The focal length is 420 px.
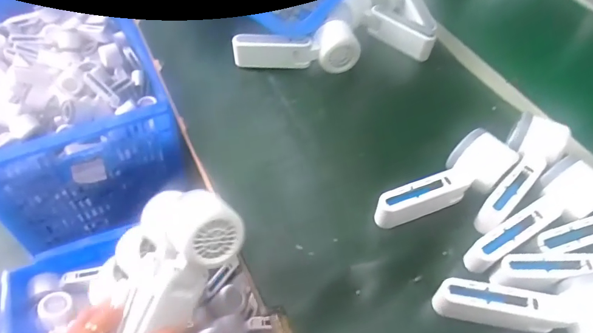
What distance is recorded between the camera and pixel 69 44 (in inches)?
45.57

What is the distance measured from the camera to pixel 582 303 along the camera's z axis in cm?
36.4

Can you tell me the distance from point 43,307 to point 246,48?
1.849 feet

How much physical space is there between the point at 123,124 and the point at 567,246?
0.903 meters

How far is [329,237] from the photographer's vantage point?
0.426 m

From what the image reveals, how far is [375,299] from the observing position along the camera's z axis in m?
0.392

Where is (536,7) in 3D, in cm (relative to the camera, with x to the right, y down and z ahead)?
(68.5, -45.3, 120.5)

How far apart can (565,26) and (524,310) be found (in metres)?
1.100

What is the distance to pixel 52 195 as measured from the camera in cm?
100.4

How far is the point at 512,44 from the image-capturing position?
1346 millimetres

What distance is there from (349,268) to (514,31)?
1.215 metres

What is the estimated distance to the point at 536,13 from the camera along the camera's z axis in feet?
4.000

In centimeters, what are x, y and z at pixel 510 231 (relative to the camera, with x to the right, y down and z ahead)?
(20.0, 6.1, 39.5)

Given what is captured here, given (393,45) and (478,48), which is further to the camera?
(478,48)

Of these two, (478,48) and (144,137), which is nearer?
(144,137)

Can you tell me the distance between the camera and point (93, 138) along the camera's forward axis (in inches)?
38.90

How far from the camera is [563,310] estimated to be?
36.5cm

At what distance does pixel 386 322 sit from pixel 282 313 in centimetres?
9.4

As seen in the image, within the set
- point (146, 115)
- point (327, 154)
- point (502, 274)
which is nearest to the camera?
point (502, 274)

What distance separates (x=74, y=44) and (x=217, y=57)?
782 millimetres

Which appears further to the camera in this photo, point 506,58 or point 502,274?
point 506,58

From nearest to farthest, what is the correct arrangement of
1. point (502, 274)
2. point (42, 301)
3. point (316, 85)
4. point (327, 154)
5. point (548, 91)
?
1. point (502, 274)
2. point (327, 154)
3. point (316, 85)
4. point (42, 301)
5. point (548, 91)

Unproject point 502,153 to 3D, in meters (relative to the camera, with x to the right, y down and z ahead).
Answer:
(0.220, -0.014, 0.452)
